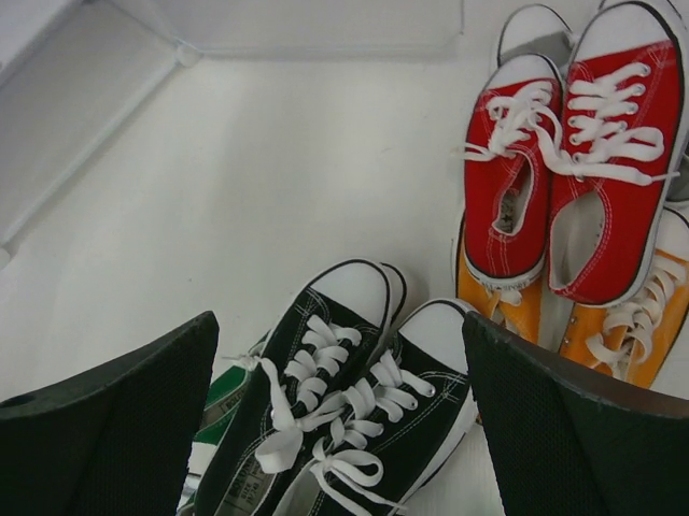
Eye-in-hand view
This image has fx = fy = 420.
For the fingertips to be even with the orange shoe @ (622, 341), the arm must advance 0.073 m.
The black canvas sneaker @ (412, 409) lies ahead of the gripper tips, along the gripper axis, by 0.037 m.
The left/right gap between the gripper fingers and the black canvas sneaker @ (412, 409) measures 0.055 m to the right.
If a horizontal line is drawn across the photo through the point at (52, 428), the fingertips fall above it.
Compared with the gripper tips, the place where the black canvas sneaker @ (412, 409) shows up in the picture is lower.
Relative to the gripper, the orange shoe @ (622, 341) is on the right.
